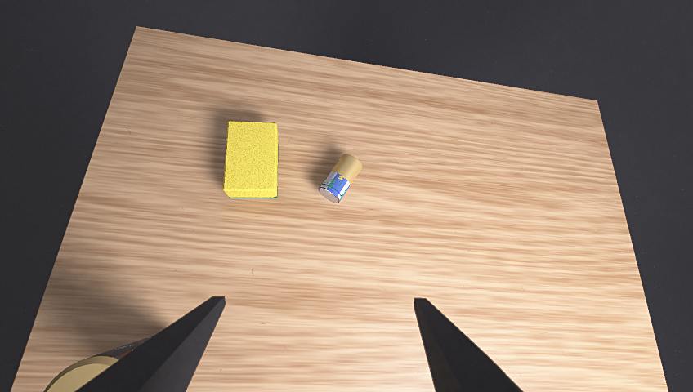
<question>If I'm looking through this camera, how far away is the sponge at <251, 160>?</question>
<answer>14.4 in</answer>
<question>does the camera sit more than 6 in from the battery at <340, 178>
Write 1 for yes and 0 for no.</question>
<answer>1</answer>
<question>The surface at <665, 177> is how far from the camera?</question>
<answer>55.3 in</answer>
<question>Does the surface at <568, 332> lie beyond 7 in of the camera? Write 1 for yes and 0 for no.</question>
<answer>1</answer>
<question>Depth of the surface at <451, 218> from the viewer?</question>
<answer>16.7 in</answer>
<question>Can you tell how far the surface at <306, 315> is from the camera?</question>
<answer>14.0 in</answer>
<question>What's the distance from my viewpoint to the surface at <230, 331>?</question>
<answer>13.3 in</answer>
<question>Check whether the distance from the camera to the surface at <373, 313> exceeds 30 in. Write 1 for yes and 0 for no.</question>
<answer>0</answer>
